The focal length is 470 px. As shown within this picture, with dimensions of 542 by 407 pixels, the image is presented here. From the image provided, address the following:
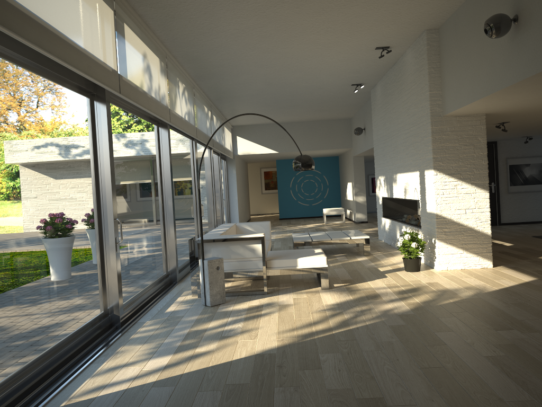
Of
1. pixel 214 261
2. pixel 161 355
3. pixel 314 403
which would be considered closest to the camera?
pixel 314 403

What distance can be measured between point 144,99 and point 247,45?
183 centimetres

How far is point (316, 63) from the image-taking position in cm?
724

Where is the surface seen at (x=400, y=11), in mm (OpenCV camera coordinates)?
(1443, -2071, 5232)

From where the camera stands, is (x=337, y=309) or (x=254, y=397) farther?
(x=337, y=309)

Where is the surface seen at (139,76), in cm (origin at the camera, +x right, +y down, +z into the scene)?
(-136, -126, 489)

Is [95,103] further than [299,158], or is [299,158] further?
[299,158]

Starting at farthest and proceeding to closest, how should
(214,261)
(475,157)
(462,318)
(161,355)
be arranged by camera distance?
1. (475,157)
2. (214,261)
3. (462,318)
4. (161,355)

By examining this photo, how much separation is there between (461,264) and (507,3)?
316cm

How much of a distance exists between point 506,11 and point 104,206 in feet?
13.0

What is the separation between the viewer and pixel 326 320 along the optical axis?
13.3ft

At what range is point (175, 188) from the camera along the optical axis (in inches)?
257

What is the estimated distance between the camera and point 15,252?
289cm

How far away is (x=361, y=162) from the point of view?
13635mm

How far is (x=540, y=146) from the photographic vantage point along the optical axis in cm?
1082

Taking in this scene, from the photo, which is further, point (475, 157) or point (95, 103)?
point (475, 157)

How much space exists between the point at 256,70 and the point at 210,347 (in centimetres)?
503

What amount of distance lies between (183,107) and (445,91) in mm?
3682

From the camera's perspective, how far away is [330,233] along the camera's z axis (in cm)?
828

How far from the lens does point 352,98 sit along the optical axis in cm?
1044

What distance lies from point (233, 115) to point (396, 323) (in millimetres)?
8777

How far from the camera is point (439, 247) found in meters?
5.97

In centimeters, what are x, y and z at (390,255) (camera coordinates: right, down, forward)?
(189, 92, 741)
